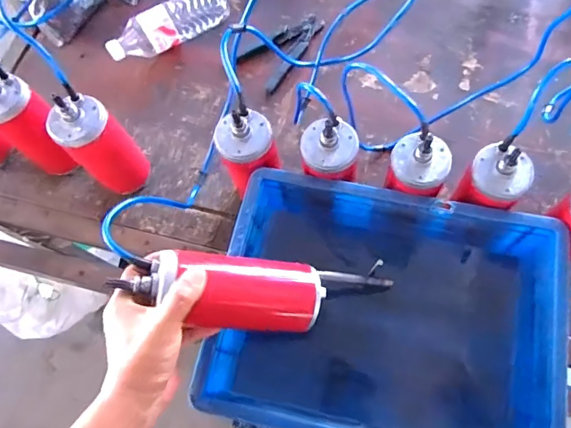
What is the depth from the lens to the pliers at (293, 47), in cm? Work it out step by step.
Edges: (324, 26), (266, 84)
Actual size across the view ≈ 15.0 cm
Size in the image = √((324 − 266)² + (84 − 26)²) = 82 px
Focal length ≈ 450 px
Distance = focal length × actual size / size in the image = 450 × 15.0 / 82 = 82.3 cm
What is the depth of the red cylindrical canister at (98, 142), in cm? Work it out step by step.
Edges: (52, 97), (143, 187)
Actual size across the view ≈ 18.8 cm
Size in the image = √((143 − 52)² + (187 − 97)²) = 128 px
Distance = focal length × actual size / size in the image = 450 × 18.8 / 128 = 66.1 cm
